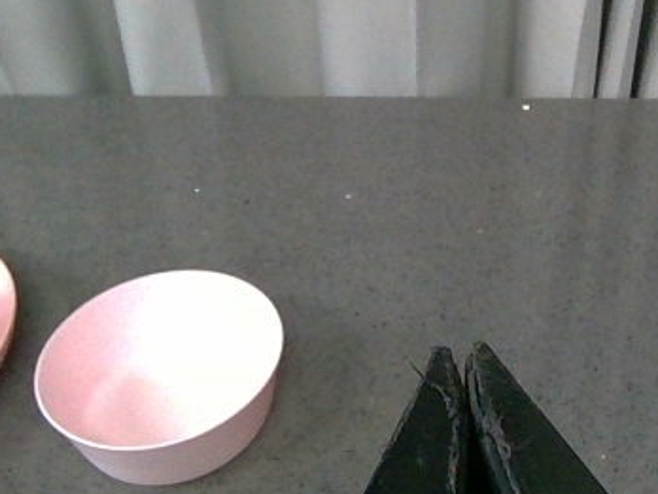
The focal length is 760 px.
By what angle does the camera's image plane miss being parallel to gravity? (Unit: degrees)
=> ~36°
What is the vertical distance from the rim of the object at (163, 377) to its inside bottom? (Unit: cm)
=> ~4 cm
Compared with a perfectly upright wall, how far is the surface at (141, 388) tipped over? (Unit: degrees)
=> ~82°
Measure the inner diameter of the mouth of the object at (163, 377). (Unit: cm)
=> ~11 cm
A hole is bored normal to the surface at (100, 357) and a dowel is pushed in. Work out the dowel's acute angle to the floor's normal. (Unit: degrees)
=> ~53°
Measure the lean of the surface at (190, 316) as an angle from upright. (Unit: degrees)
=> ~29°
